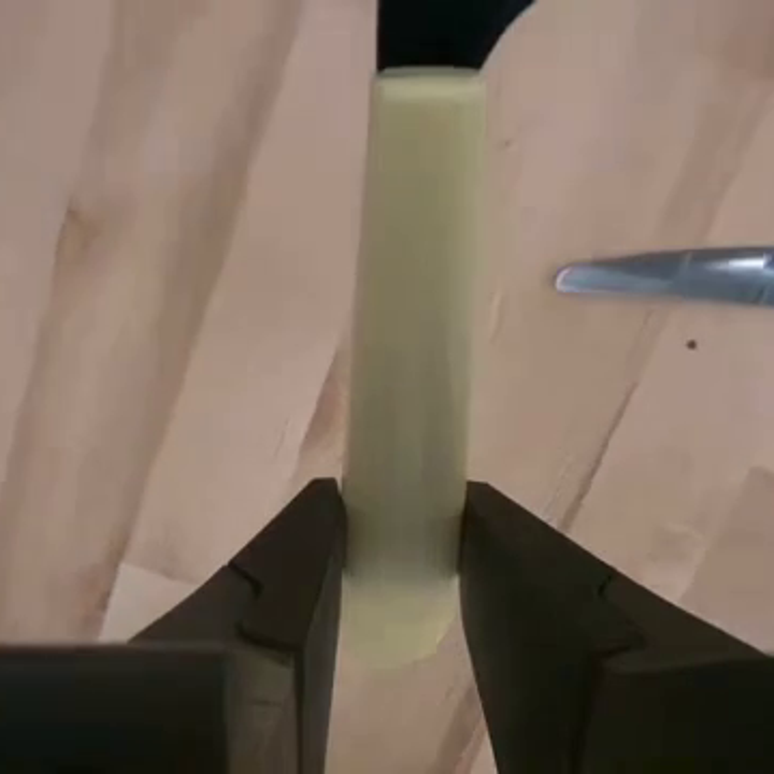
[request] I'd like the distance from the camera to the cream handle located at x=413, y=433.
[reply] 0.091 meters
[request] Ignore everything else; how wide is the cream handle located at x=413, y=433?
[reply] 0.015 meters
